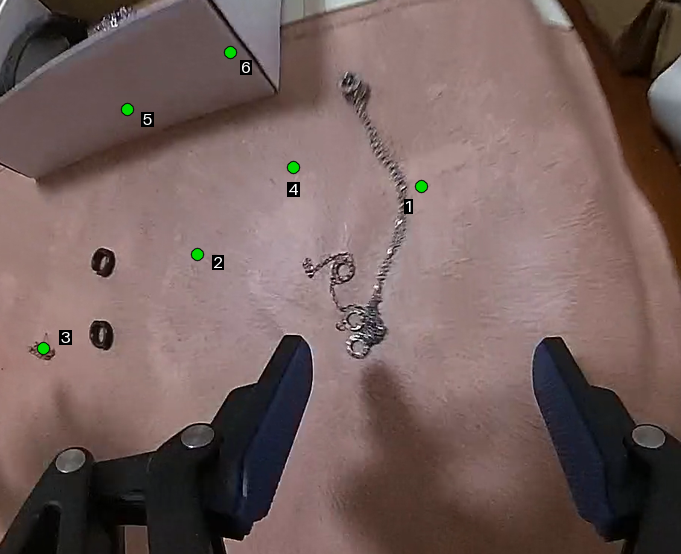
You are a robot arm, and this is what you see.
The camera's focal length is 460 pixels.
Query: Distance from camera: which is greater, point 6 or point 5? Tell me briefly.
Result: It's point 5.
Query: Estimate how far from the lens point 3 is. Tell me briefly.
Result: Depth: 21.3 centimeters.
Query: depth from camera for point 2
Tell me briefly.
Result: It's roughly 19.0 centimeters from the lens.
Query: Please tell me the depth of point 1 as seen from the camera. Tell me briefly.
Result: Close to 16.5 centimeters.
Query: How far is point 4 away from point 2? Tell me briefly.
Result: They're about 5.5 centimeters apart.
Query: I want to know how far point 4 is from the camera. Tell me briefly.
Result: Close to 18.3 centimeters.
